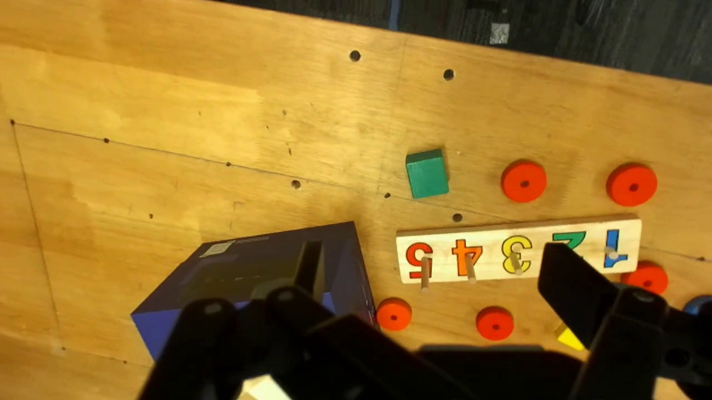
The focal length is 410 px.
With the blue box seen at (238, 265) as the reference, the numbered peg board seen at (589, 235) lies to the right in the picture.
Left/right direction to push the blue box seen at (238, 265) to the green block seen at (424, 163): right.
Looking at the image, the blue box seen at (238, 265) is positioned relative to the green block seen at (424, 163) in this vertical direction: down.
